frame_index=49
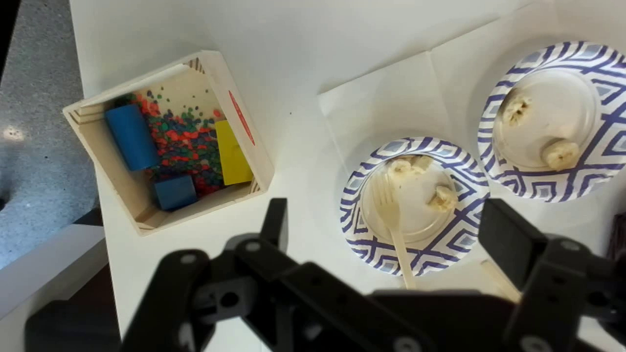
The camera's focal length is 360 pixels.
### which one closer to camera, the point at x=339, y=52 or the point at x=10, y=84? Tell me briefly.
It looks like the point at x=339, y=52 is nearer.

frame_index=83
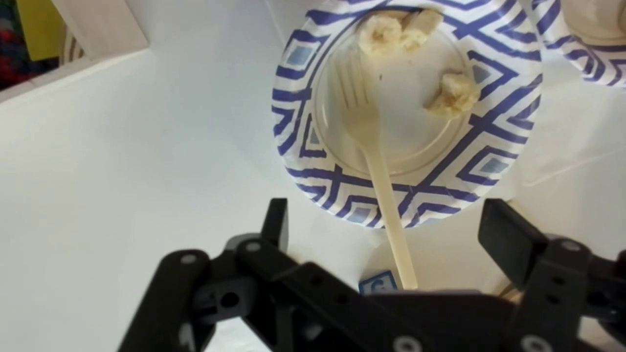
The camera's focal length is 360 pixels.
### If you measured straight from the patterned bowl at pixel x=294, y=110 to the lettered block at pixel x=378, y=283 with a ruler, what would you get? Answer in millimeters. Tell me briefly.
It's about 161mm.

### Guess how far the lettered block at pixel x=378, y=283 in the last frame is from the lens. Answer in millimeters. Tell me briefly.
Its depth is about 283mm.

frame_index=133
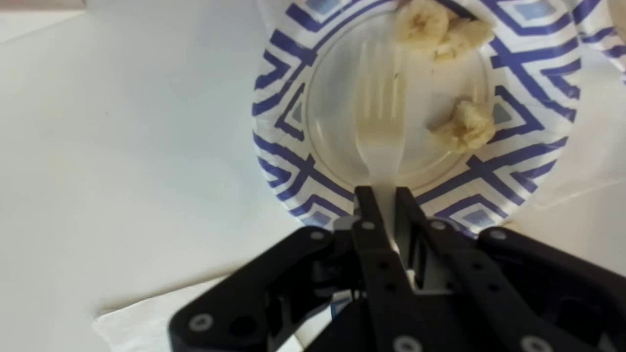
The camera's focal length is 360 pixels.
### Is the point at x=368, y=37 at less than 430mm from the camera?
yep

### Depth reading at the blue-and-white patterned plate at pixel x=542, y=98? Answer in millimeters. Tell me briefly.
I'd estimate 169mm.

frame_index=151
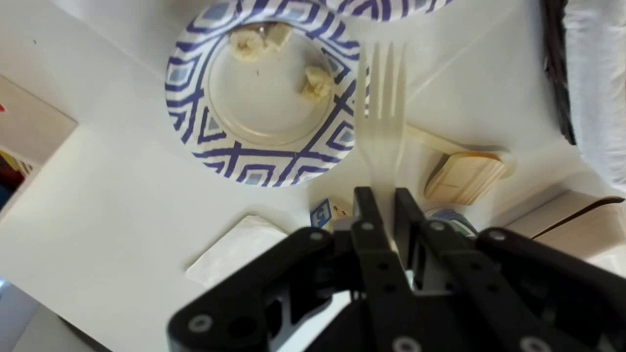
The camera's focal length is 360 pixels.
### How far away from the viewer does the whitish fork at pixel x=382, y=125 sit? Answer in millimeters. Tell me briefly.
That's 157mm.

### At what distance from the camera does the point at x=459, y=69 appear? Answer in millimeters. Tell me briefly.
Its depth is about 302mm.

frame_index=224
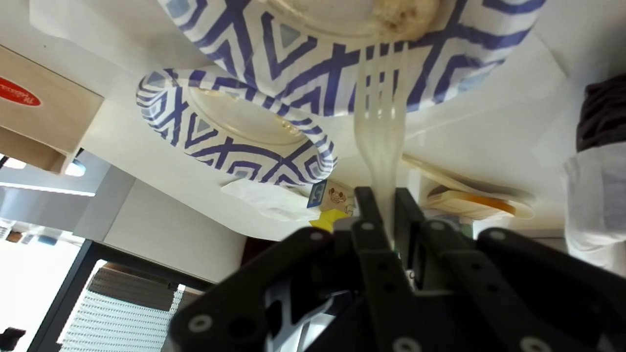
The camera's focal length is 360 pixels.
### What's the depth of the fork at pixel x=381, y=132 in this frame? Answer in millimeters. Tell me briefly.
I'd say 175mm.

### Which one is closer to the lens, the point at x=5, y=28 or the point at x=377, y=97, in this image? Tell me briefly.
Looks like the point at x=377, y=97.

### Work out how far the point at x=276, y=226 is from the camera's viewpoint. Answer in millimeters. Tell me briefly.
641mm.

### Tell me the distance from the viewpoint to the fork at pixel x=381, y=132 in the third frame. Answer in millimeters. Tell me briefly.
185mm from the camera.

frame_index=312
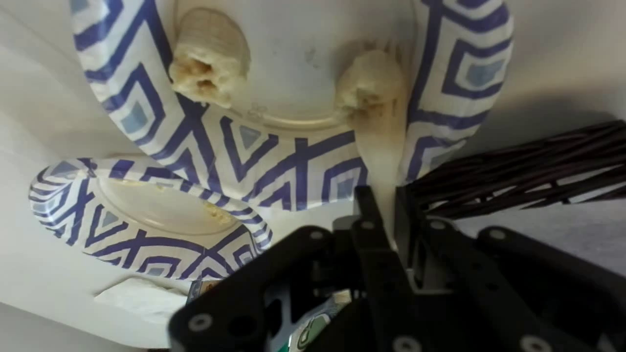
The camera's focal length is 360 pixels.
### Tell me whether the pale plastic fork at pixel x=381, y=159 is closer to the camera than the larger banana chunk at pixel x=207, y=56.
nope

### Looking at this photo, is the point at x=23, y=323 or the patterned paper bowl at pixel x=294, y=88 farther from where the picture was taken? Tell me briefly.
Probably the point at x=23, y=323.

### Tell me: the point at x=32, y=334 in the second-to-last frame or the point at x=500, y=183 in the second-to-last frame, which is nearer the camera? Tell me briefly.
The point at x=500, y=183 in the second-to-last frame is nearer.

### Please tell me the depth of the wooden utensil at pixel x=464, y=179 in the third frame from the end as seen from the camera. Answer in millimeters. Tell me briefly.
Looks like 355mm.

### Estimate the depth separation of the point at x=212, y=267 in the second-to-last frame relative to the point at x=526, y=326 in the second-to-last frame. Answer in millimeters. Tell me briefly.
The point at x=212, y=267 in the second-to-last frame is 1197mm farther back.

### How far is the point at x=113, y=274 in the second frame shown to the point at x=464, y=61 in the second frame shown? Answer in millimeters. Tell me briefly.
roughly 283mm

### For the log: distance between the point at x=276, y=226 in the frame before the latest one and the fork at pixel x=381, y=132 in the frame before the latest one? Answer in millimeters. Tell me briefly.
Somewhere around 490mm.

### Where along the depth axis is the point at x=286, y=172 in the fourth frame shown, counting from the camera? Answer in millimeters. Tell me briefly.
That's 307mm.

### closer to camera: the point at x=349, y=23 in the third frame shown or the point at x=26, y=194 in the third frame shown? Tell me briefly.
The point at x=349, y=23 in the third frame shown is closer.

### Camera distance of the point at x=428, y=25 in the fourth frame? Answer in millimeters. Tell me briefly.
Looks like 278mm.

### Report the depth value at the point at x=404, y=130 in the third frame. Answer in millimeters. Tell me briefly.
Roughly 185mm.

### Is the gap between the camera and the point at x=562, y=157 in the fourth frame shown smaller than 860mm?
yep

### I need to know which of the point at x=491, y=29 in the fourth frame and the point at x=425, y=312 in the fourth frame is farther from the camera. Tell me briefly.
The point at x=491, y=29 in the fourth frame, it's more distant.

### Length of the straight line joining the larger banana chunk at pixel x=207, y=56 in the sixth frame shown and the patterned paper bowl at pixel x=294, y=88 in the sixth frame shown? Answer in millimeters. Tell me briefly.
Straight line: 47mm.

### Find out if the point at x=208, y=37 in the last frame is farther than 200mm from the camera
nope

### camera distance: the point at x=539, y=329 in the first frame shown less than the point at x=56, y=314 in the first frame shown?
yep

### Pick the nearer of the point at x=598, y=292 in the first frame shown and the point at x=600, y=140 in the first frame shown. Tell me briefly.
The point at x=598, y=292 in the first frame shown.

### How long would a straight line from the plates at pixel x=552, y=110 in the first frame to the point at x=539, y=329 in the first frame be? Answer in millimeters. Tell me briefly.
roughly 357mm

